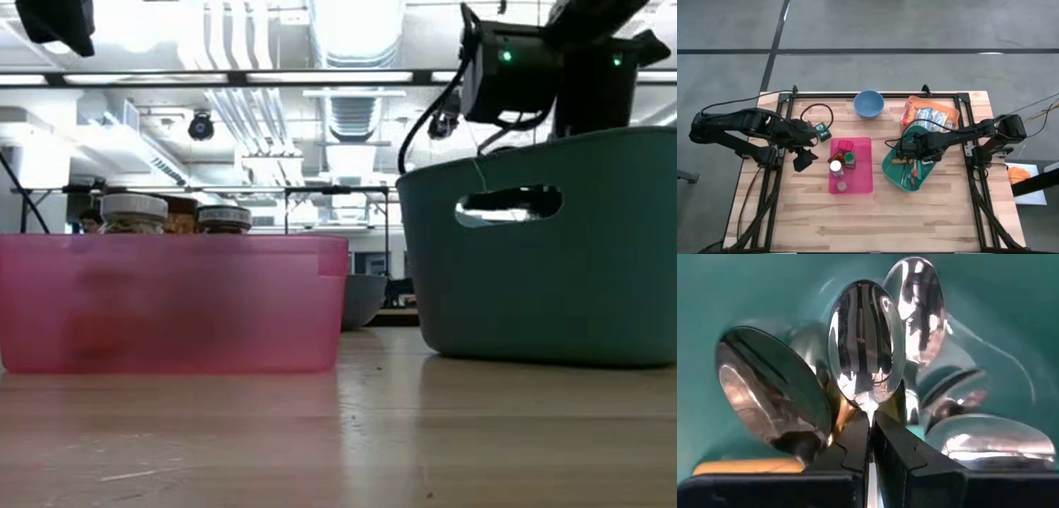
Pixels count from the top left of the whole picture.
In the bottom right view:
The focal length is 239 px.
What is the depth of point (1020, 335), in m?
0.12
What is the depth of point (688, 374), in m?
0.14
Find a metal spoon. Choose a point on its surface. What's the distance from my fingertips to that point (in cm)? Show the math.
Where the fingertips would meet: pixel (875, 424), depth ≈ 10.9 cm
Metal spoon: pixel (865, 346), depth ≈ 10.2 cm
Ahead = object depth − fingertip depth = 10.2 − 10.9 = -0.7 cm
Right of the fingertips ≈ -0.5 cm
Down from the fingertips ≈ -3.4 cm
Distance = √(ahead² + right² + down²) = √((-0.7)² + (-0.5)² + (-3.4)²) = 3.5 cm
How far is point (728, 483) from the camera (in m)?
0.03
